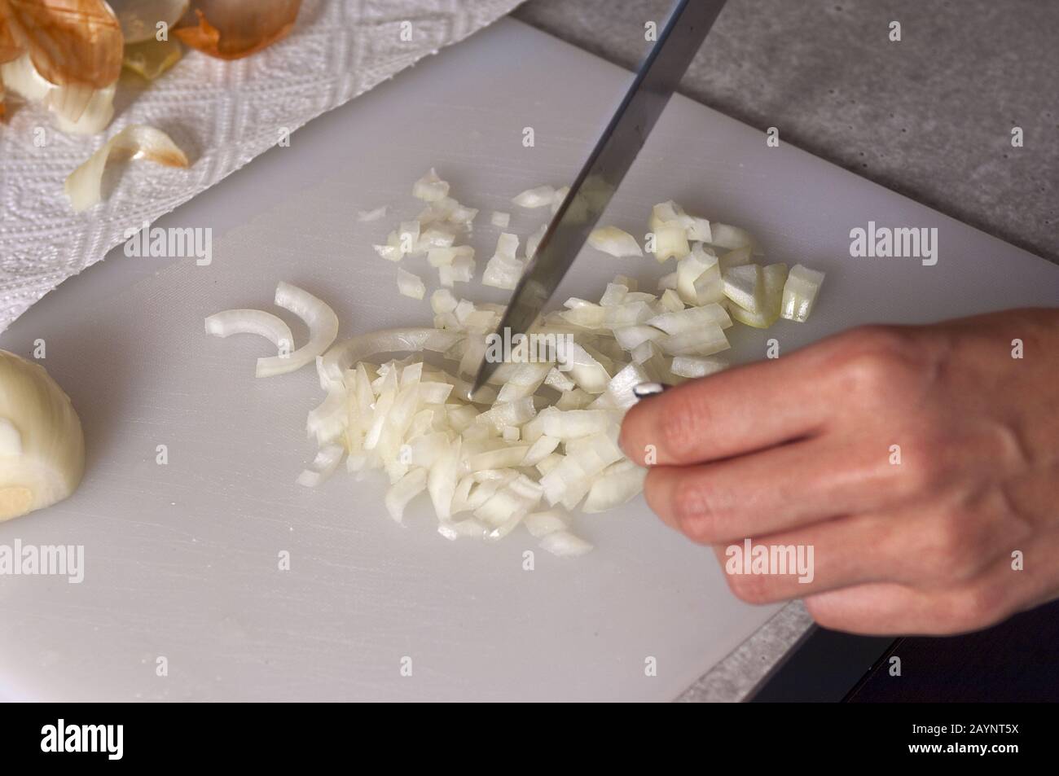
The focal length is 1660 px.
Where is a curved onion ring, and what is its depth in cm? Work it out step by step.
Location: (314, 323)
Edge pixels: (283, 374), (314, 296)
Apparent size = sqrt((314 - 283)^2 + (374 - 296)^2) = 84 px
Real size ≈ 3.0 cm
Distance from the camera = focal length * real size / apparent size = 1660 * 3.0 / 84 = 59.3 cm
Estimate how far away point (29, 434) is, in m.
0.52
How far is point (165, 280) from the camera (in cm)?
60.9
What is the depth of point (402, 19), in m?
0.73
